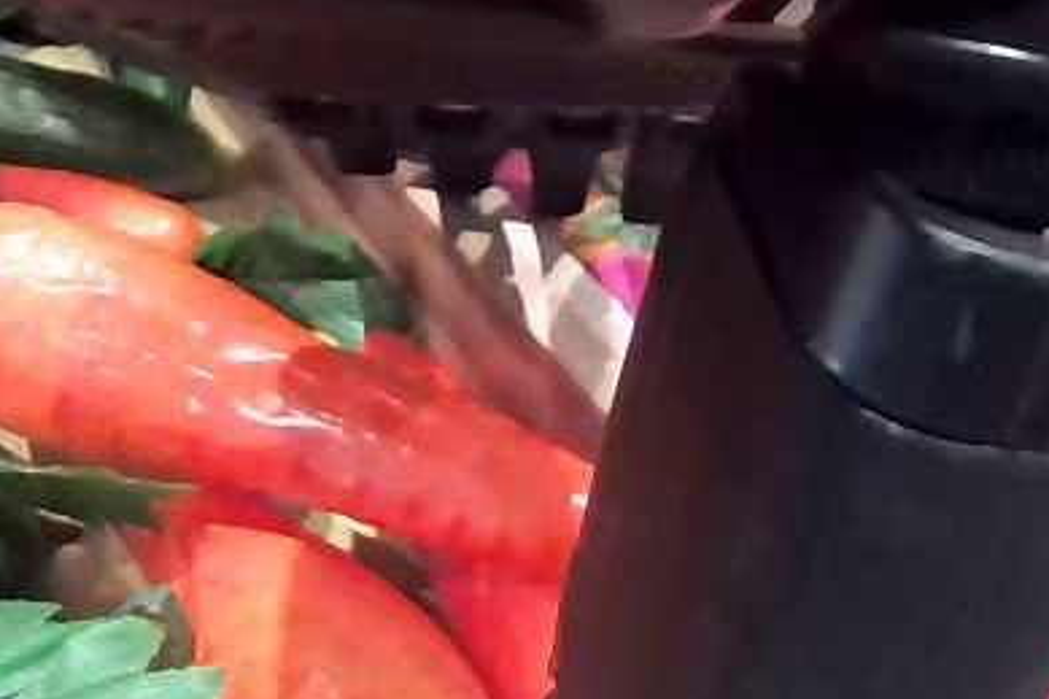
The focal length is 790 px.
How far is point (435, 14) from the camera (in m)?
0.054
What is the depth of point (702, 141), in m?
0.064
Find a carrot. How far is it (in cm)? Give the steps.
Location: (93, 344)
Edges: (218, 484), (279, 316)
Size in the image = √((279 - 218)² + (484 - 316)²) = 179 px
Actual size ≈ 3.3 cm
Depth = focal length · actual size / size in the image = 790 · 3.3 / 179 = 14.6 cm
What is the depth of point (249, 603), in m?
0.145
